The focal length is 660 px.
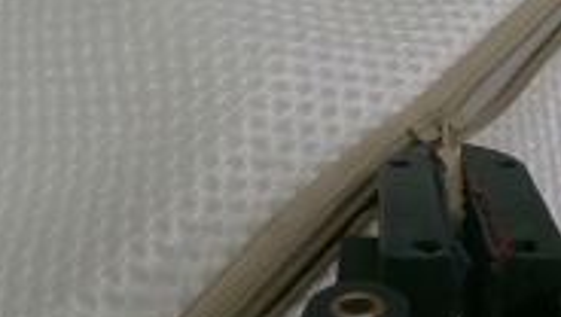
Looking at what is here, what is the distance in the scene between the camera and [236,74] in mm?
134

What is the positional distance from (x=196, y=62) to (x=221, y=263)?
0.180 feet

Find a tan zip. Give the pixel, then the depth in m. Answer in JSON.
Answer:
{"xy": [528, 47], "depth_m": 0.142}

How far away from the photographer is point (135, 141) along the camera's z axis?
0.401 ft

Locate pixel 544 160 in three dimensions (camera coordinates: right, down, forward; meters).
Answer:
(0.058, 0.000, 0.139)

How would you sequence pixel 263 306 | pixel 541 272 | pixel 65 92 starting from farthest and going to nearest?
pixel 65 92 → pixel 263 306 → pixel 541 272

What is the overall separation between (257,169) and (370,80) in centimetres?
3.2

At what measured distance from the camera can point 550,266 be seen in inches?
2.80

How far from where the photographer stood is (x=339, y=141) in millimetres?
114

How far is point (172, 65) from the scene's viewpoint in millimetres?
141

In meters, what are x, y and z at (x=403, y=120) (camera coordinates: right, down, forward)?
(0.023, -0.007, 0.120)

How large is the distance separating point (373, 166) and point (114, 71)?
0.061 meters

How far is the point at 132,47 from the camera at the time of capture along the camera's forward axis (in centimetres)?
14.9

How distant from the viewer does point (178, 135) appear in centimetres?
12.0

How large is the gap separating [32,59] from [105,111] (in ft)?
0.082

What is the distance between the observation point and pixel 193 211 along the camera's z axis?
0.335ft

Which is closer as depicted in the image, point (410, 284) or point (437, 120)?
point (410, 284)

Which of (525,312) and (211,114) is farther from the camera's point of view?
(211,114)
